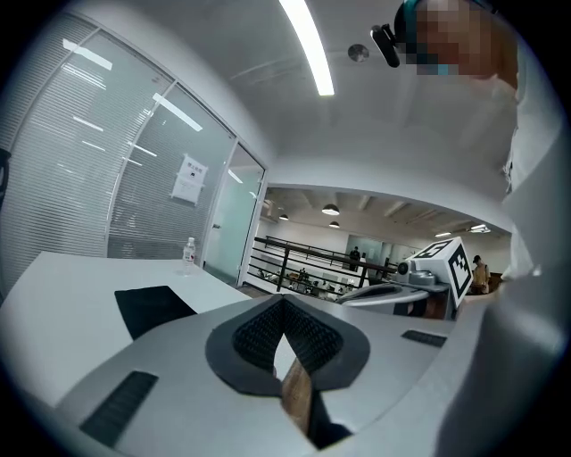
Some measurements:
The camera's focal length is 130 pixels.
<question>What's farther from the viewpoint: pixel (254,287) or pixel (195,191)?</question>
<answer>pixel (254,287)</answer>
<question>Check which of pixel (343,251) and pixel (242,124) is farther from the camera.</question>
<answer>pixel (343,251)</answer>
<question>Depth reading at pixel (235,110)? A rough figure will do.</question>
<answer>1.5 metres</answer>
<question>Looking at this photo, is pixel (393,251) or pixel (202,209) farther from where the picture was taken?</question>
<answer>pixel (393,251)</answer>
